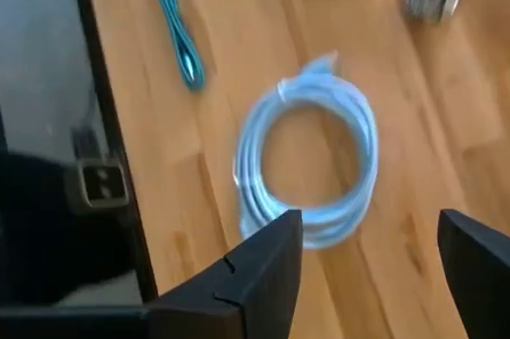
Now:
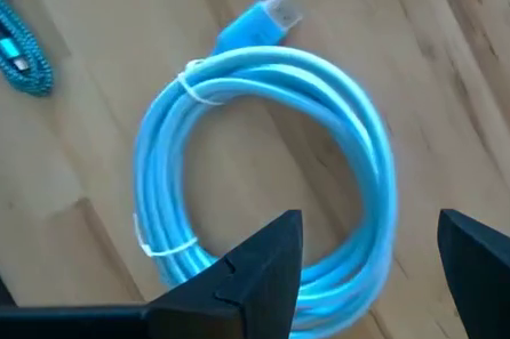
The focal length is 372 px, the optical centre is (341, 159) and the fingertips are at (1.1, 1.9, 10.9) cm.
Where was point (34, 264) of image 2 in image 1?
[158, 189]
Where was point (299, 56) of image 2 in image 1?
[341, 86]
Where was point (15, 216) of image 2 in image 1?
[156, 159]
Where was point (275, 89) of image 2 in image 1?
[326, 102]
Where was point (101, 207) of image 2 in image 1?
[209, 159]
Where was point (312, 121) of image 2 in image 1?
[342, 126]
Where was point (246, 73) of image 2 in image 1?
[313, 91]
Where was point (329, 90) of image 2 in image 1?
[354, 106]
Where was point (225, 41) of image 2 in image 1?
[304, 73]
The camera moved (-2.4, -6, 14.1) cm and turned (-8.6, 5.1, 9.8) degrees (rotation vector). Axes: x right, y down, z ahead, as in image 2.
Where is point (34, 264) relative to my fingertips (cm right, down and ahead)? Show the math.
In image 1: (158, 189)
Lens distortion: small
With the camera's turn undone = (158, 189) rotated by (8.6, -5.1, -9.8) degrees = (120, 168)
Parallax in y = 168 - 264 = -96 px
Pixels from centre = 168 - 159 = 9 px
Depth = (focal length · move down - pixels from centre · move ahead) / parallax = (372 · (-6) - 9 · 14.1) / (-96) = (-2232 - 126.9) / (-96) = -2358.9 / (-96) = 24.6 cm
Right of the camera ≈ -20.6 cm
Down from the camera ≈ 7.0 cm
Offset = (right, down, depth) - fingertips = (-20.6, 7.0, 24.6) - (1.1, 1.9, 10.9) = (-21.7, 5.1, 13.7) cm
Would closing now pinch that exact spot? no
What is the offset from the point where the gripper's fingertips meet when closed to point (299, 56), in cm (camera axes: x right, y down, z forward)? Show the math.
In image 1: (341, 86)
Lens distortion: small
With the camera's turn undone = (341, 86) rotated by (8.6, -5.1, -9.8) degrees = (289, 29)
Parallax in y = 29 - 56 = -27 px
Pixels from centre = 29 - 159 = -130 px
Depth = (focal length · move down - pixels from centre · move ahead) / parallax = (372 · (-6) - (-130) · 14.1) / (-27) = (-2232 - (-1833)) / (-27) = -399 / (-27) = 14.8 cm
Right of the camera = (x - centre x) · depth / focal length = (299 - 341) · 14.8 / 372 = -1.7 cm
Down from the camera = (y - centre y) · depth / focal length = (56 - 159) · 14.8 / 372 = -4.1 cm
Offset = (right, down, depth) - fingertips = (-1.7, -4.1, 14.8) - (1.1, 1.9, 10.9) = (-2.8, -6.0, 3.9) cm
Would closing now pinch that exact spot? no
